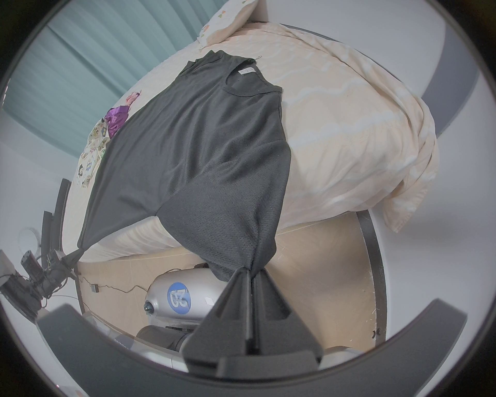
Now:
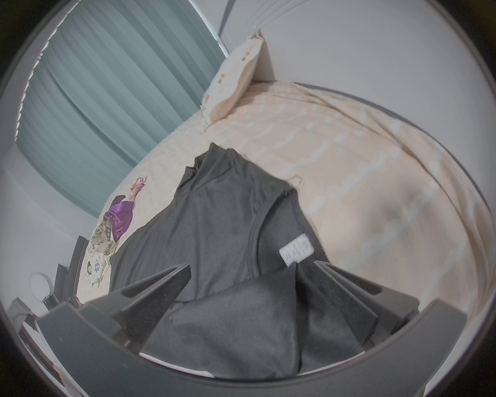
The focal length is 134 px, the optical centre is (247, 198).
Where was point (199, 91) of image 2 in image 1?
[198, 26]
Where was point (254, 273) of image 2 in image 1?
[222, 86]
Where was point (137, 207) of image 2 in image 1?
[132, 109]
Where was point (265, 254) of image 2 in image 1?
[230, 79]
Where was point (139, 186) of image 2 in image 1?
[134, 97]
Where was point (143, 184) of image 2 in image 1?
[138, 94]
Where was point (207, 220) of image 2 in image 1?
[198, 81]
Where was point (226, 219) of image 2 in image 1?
[211, 77]
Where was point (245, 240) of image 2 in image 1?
[220, 79]
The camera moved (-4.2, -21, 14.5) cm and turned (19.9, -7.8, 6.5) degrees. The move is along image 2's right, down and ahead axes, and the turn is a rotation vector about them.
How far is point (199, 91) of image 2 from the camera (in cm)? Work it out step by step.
Same point in image 1: (198, 26)
Lens distortion: too large to triangulate
Depth by eye ≈ 110.0 cm
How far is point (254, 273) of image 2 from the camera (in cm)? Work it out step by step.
Same point in image 1: (222, 86)
Lens distortion: too large to triangulate
Depth by eye ≈ 13.4 cm
